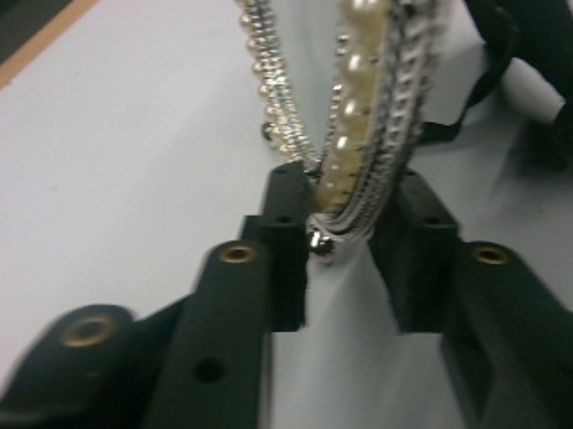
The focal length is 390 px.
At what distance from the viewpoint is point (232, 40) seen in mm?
217

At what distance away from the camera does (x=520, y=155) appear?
122mm

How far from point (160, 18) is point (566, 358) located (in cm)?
28.3

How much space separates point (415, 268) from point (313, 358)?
0.052 m

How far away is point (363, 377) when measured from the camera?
106mm

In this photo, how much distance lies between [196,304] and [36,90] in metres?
0.265

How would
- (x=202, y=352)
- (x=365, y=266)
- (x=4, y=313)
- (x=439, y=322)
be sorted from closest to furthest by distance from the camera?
(x=202, y=352), (x=439, y=322), (x=365, y=266), (x=4, y=313)

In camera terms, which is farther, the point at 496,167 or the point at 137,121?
the point at 137,121

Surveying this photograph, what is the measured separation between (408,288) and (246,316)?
3.6 cm

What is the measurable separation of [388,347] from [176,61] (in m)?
0.193

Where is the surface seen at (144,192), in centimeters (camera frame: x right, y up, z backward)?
(-6.2, 0.9, -17.6)

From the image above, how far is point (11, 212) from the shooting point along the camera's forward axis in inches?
7.97

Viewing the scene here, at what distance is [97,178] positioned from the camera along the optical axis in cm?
19.3

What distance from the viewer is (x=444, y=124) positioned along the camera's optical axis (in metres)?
0.137

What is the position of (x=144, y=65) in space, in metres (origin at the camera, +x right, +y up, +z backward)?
(-0.083, 0.088, -0.235)

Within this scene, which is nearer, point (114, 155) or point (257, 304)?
point (257, 304)

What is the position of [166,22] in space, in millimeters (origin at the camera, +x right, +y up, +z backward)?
(-77, 123, -255)

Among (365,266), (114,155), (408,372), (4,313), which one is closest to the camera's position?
(408,372)

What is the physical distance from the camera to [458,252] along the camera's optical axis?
73 millimetres

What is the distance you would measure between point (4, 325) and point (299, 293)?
0.467 ft

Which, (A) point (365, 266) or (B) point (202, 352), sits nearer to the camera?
(B) point (202, 352)

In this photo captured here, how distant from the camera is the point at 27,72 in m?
0.283

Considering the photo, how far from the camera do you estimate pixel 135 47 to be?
25.0cm
